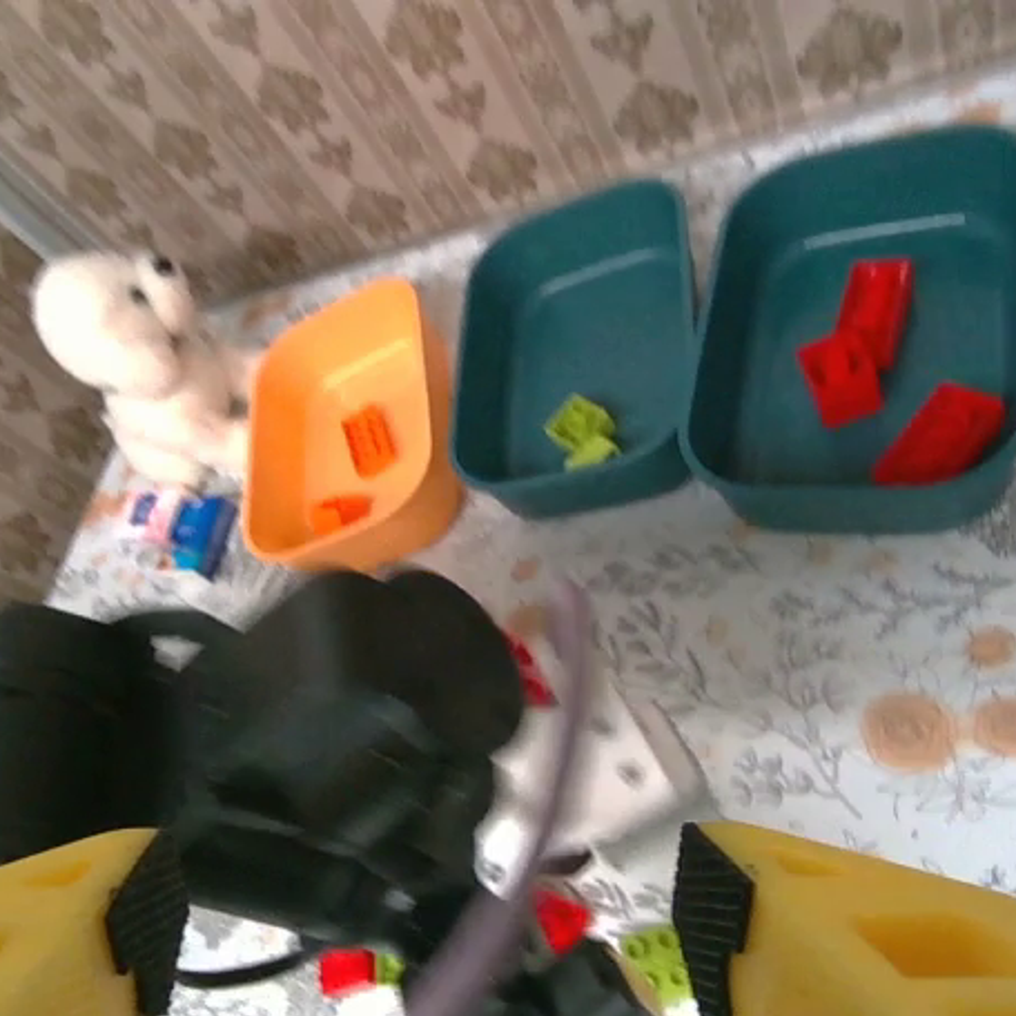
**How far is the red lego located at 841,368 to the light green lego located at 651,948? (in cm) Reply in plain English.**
Taking depth into account, the red lego located at 841,368 and the light green lego located at 651,948 are 31.6 centimeters apart.

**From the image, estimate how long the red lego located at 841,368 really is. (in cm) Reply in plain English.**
Judging from the image, the red lego located at 841,368 is about 4.9 centimeters long.

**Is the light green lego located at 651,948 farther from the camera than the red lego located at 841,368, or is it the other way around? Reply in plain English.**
In this photo, of the light green lego located at 651,948 and the red lego located at 841,368, the more distant one is the red lego.

